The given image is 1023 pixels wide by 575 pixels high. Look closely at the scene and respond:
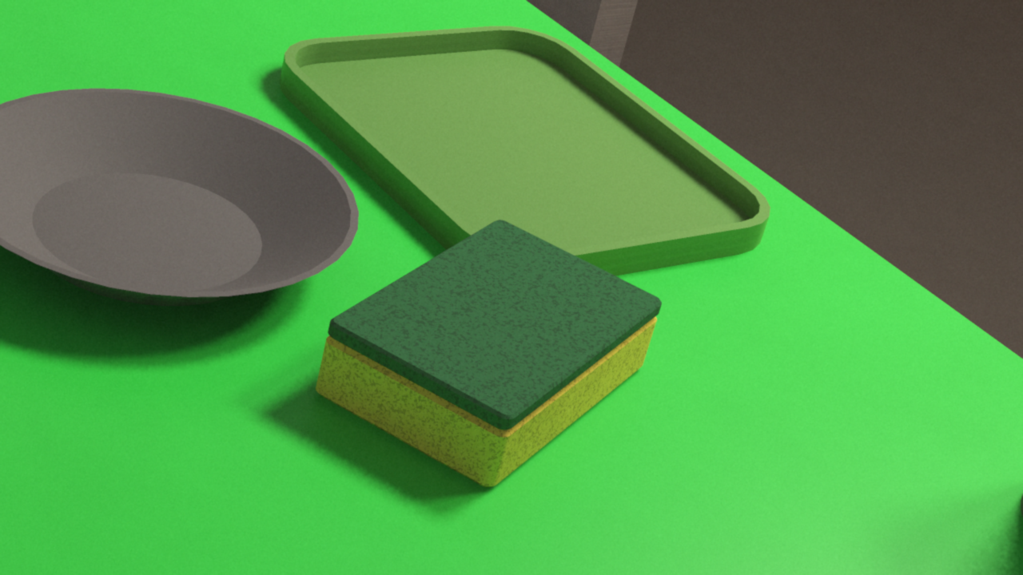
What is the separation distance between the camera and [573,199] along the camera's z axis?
2.635ft

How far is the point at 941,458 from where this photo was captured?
70.1 centimetres

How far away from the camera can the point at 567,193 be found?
806mm

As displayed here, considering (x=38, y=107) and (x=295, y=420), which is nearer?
(x=295, y=420)

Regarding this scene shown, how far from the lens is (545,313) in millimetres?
666

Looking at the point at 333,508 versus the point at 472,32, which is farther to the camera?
the point at 472,32

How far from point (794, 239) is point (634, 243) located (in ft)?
0.316

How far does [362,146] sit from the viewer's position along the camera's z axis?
0.787 m

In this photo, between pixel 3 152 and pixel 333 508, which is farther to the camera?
pixel 3 152

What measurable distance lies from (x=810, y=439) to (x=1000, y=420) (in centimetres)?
8.9

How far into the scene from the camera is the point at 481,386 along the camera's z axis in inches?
24.31

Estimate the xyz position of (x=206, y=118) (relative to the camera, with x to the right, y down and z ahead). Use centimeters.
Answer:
(-11.9, -6.6, 75.3)

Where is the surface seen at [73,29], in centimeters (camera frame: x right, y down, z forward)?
(-19.0, -11.2, 83.9)

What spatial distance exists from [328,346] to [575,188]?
0.681 ft

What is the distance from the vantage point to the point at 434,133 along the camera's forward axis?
826 millimetres

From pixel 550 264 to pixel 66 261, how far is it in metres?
0.170

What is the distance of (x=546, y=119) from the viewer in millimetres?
864
